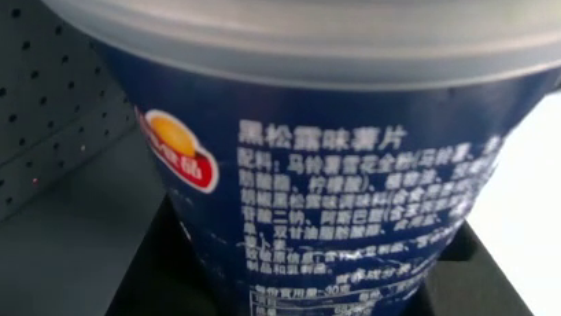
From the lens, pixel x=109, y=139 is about 400 mm away.
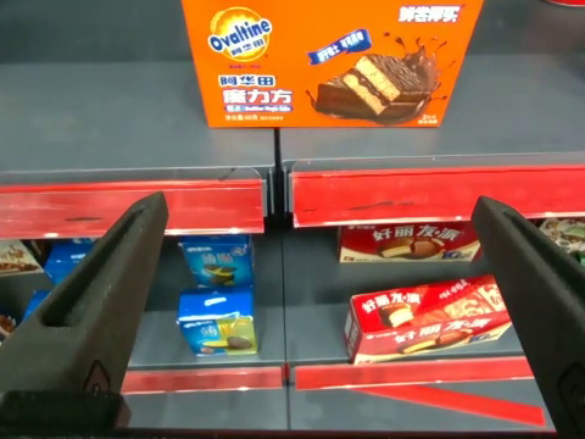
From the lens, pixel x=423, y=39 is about 249 mm away.
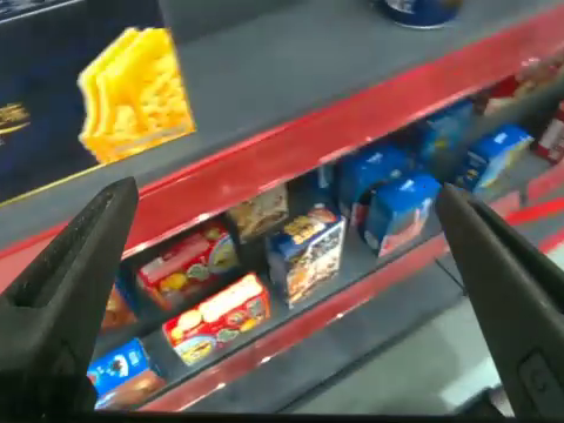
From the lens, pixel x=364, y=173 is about 616 mm away.
